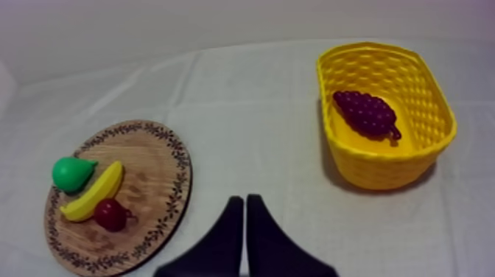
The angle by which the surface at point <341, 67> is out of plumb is 9 degrees.
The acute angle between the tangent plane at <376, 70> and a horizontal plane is 80 degrees.
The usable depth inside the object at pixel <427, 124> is 10 centimeters.
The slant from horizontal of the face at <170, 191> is 7 degrees.
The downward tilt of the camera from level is 50 degrees.
